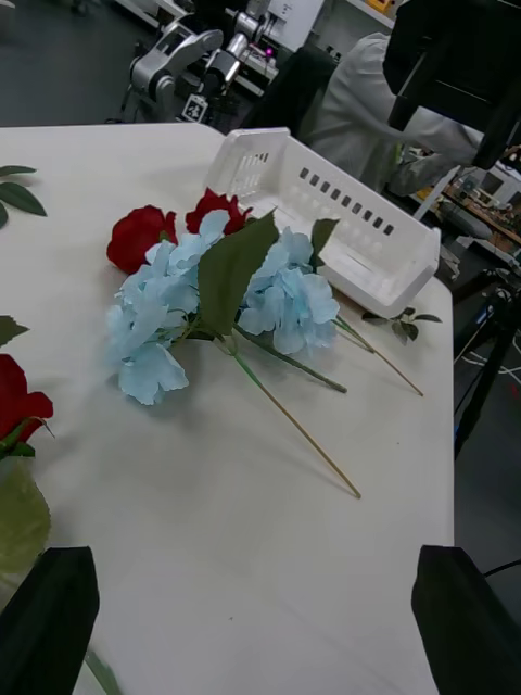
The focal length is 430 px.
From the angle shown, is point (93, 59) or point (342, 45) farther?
point (342, 45)

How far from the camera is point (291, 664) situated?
0.860 ft

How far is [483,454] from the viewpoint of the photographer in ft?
6.84

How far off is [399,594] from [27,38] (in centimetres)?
433.7

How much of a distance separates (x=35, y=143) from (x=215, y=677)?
2.115 ft

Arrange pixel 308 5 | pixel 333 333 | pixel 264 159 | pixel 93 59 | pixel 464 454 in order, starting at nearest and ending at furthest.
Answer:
pixel 333 333 → pixel 264 159 → pixel 464 454 → pixel 308 5 → pixel 93 59

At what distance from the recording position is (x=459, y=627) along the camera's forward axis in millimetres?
85

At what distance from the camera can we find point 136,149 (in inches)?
28.65

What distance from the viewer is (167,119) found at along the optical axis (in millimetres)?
2111

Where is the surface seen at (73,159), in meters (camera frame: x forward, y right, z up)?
(0.598, -0.262, 0.268)

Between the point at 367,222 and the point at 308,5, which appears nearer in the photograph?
the point at 367,222

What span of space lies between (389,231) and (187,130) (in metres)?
0.49

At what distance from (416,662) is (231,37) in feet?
7.50

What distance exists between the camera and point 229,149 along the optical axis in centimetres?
63.7

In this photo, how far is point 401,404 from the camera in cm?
53.2

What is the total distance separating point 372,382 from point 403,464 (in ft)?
0.39

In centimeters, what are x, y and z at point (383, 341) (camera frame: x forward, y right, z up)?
(63.3, 18.7, 0.9)

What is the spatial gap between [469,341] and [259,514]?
972 millimetres

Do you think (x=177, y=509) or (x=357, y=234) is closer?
(x=177, y=509)

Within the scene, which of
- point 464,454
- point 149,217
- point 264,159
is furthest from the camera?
point 464,454

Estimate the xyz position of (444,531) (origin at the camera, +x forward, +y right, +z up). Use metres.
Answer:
(0.407, 0.180, -0.178)

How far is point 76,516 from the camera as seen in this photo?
0.27 metres

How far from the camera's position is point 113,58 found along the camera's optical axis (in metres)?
3.95
